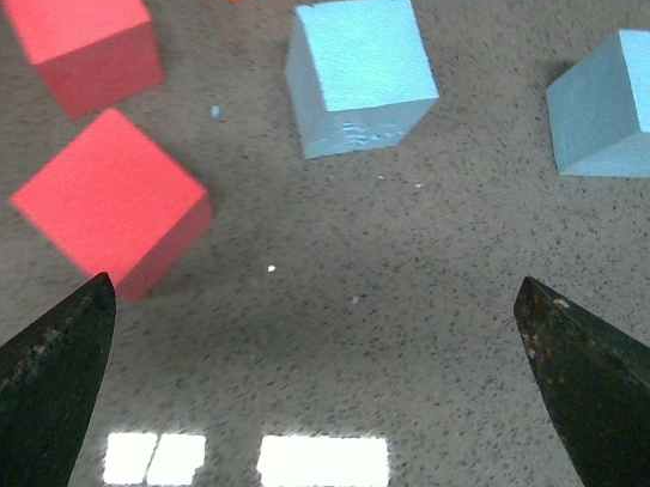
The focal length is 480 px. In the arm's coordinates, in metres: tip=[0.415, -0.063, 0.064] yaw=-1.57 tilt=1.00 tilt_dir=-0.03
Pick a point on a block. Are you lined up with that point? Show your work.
Block: pixel (79, 17)
Spot straight below the gripper: (264, 385)
Gap right in the picture ~ -0.098 m
Gap up in the picture ~ 0.156 m
Picture right, in the arm's axes = (cos(yaw), sin(yaw)) = (cos(-1.57), sin(-1.57)) = (0.001, -1.000)
Picture up, in the arm's axes = (-sin(yaw), cos(yaw)) = (1.000, 0.001)
Move = gap right * picture right + gap up * picture up = -0.098 * (0.001, -1.000) + 0.156 * (1.000, 0.001) = (0.156, 0.098) m
New position = tip + move = (0.415, -0.063) + (0.156, 0.098) = (0.571, 0.035) m
Distance to move = sqrt(0.156**2 + 0.098**2) = 0.184 m
Lined up (within 0.02 m)? 0.184 >= 0.02, so no
